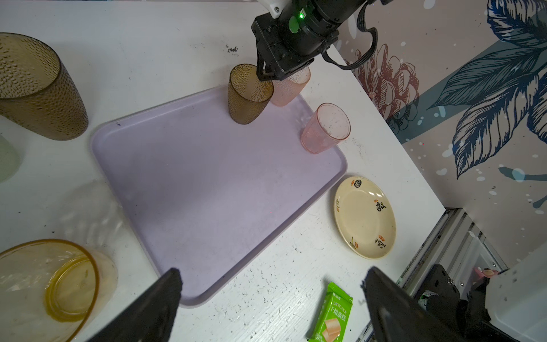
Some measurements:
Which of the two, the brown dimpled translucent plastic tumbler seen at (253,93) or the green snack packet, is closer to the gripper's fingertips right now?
green snack packet
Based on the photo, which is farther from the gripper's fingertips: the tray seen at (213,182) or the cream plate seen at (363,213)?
cream plate
